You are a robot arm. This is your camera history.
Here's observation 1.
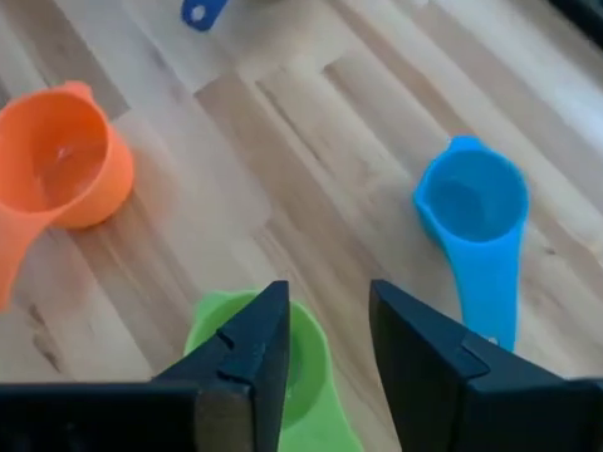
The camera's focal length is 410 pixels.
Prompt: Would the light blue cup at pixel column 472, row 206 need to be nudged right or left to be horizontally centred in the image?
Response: left

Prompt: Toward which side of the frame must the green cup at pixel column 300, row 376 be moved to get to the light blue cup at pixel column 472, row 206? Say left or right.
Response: right

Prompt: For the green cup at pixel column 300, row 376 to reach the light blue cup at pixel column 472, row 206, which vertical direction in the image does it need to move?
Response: up

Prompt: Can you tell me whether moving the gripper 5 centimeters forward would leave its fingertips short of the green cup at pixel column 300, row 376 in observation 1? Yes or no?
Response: yes

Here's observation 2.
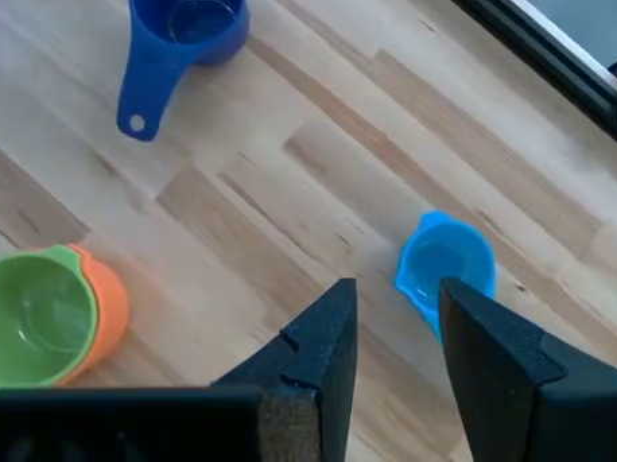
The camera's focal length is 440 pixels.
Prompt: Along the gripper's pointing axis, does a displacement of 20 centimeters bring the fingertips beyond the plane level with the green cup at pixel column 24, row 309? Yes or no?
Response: yes

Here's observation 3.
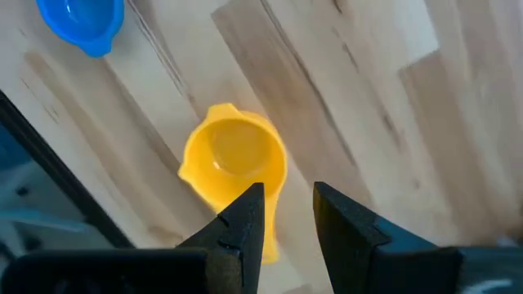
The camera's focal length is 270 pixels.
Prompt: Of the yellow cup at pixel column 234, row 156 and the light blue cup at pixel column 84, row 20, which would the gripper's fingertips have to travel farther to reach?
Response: the light blue cup

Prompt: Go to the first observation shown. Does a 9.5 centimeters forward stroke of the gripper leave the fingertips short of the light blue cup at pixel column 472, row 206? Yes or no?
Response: yes

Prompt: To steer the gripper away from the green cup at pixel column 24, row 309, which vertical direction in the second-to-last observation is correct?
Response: up

